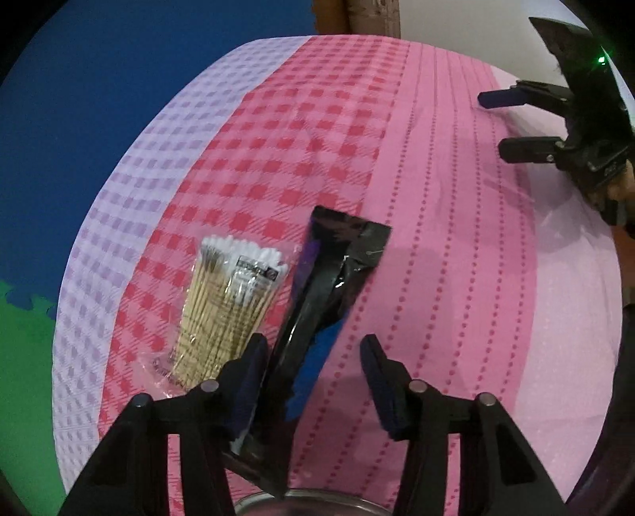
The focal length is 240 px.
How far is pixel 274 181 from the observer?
0.535ft

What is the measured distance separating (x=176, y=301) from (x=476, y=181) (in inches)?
8.92

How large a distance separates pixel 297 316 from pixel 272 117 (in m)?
0.186

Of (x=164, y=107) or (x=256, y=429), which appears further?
(x=164, y=107)

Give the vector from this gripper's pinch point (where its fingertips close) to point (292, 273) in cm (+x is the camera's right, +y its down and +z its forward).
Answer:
(-1.1, -3.5, 0.7)

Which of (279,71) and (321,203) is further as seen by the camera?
(279,71)

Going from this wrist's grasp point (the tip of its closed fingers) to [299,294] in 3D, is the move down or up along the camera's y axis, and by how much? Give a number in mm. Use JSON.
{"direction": "up", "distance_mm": 25}

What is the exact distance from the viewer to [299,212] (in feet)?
0.495

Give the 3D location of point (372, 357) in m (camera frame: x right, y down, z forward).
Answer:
(0.026, 0.036, 0.098)

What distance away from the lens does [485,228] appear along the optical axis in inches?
4.95

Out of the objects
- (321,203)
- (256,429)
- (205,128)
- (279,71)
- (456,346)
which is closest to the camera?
(256,429)

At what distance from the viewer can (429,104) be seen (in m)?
0.165

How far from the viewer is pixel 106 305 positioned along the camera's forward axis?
16.2 cm

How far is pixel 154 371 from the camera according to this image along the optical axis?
13.7 centimetres

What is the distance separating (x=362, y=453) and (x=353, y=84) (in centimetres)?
30.0

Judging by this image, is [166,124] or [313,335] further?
[166,124]

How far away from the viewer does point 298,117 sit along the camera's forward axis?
0.183 metres

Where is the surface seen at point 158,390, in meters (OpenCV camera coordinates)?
(-0.109, 0.083, 0.133)

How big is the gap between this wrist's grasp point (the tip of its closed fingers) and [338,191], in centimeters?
9.1

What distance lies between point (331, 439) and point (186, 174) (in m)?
0.233

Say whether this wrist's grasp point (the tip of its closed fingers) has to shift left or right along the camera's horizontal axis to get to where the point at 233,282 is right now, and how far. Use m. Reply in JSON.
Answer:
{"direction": "left", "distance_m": 0.042}

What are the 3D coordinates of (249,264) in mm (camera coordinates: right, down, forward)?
(-35, -5, 131)

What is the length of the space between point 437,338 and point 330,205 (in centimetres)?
10.1

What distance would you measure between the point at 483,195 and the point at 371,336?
0.124 metres

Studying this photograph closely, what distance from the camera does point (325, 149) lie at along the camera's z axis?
6.46 inches

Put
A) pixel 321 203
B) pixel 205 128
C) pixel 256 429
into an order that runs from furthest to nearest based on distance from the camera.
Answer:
pixel 205 128, pixel 321 203, pixel 256 429

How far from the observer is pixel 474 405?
6.3 centimetres
